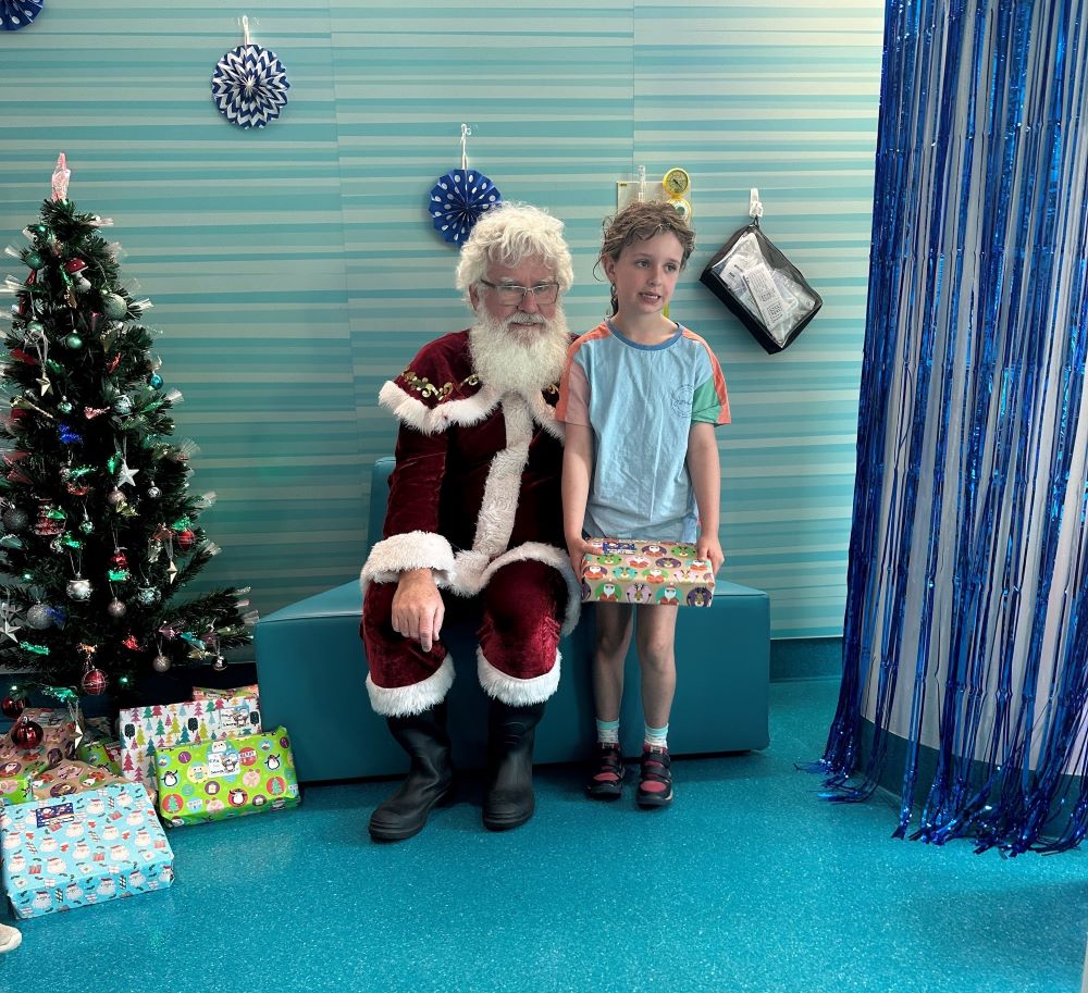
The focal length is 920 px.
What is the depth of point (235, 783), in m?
2.32
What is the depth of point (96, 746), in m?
2.56
